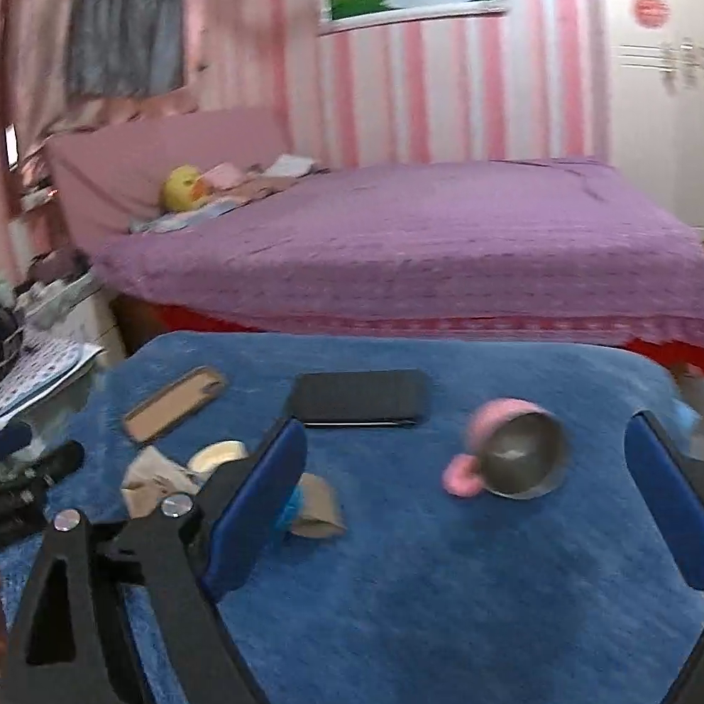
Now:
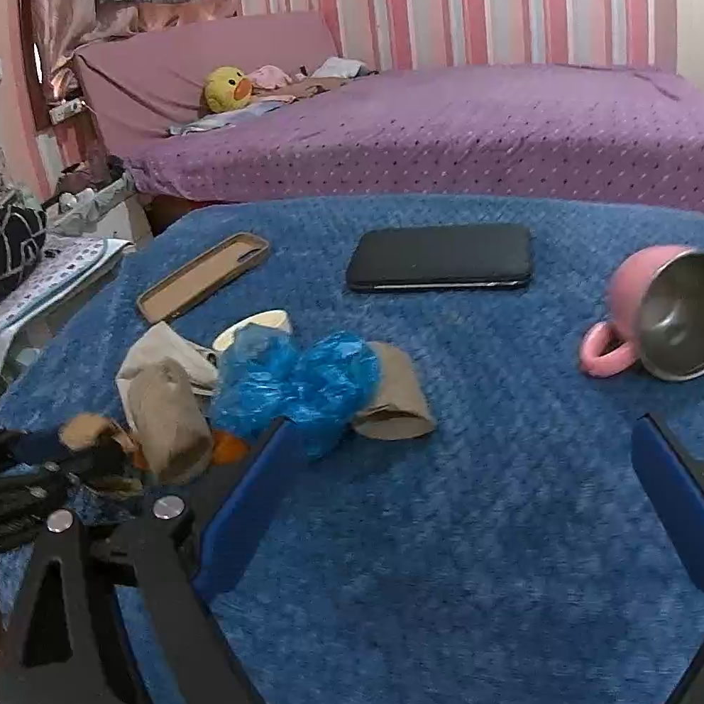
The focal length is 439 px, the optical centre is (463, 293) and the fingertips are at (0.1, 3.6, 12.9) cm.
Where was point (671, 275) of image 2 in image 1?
[510, 423]
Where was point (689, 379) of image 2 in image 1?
[526, 497]
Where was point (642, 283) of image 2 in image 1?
[489, 432]
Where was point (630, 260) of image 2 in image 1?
[483, 410]
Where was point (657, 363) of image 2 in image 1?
[497, 488]
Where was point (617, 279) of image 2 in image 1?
[476, 425]
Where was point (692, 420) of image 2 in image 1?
[524, 526]
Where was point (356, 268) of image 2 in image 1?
[292, 407]
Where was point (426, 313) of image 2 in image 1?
[343, 445]
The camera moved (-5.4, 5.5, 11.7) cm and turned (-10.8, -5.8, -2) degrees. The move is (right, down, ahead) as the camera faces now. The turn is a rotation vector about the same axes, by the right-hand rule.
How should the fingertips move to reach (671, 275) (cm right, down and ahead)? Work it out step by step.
Same point in image 1: (510, 423)
Lens distortion: too large to triangulate
Depth by eye ≈ 24.8 cm
Right of the camera ≈ 12.8 cm
Down from the camera ≈ -1.1 cm
Offset = (right, down, depth) - fingertips = (12.8, -1.1, 24.8) - (0.1, 3.6, 12.9) = (12.7, -4.7, 11.9) cm
Would closing now pinch that exact spot? no
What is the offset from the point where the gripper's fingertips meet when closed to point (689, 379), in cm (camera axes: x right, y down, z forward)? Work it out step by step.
Same point in image 1: (526, 497)
Lens distortion: too large to triangulate
Depth by eye ≈ 23.9 cm
Right of the camera ≈ 13.8 cm
Down from the camera ≈ 5.3 cm
Offset = (right, down, depth) - fingertips = (13.8, 5.3, 23.9) - (0.1, 3.6, 12.9) = (13.7, 1.7, 11.0) cm
Would closing now pinch that exact spot? no
